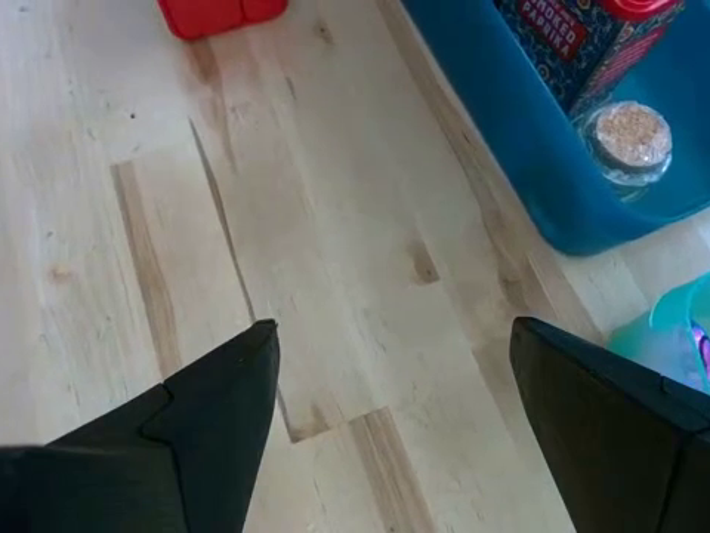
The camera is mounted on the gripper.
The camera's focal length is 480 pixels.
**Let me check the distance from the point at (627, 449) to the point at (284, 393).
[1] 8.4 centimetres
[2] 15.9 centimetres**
[2] 15.9 centimetres

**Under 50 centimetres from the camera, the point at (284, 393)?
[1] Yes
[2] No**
[1] Yes

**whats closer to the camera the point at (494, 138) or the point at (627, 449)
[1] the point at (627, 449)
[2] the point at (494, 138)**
[1] the point at (627, 449)

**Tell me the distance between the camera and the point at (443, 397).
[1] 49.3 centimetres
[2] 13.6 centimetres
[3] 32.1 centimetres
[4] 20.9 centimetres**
[4] 20.9 centimetres

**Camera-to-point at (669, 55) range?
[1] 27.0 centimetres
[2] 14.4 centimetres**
[1] 27.0 centimetres

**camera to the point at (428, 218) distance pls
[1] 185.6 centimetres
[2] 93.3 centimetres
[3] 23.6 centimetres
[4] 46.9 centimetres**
[3] 23.6 centimetres

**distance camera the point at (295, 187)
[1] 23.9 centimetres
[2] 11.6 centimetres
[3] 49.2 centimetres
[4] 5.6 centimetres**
[1] 23.9 centimetres

